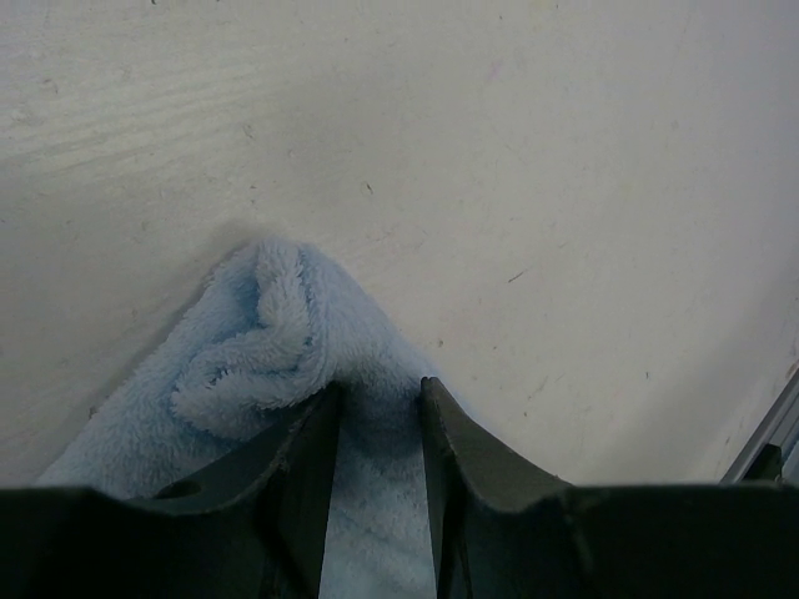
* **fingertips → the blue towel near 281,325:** 3.5 centimeters
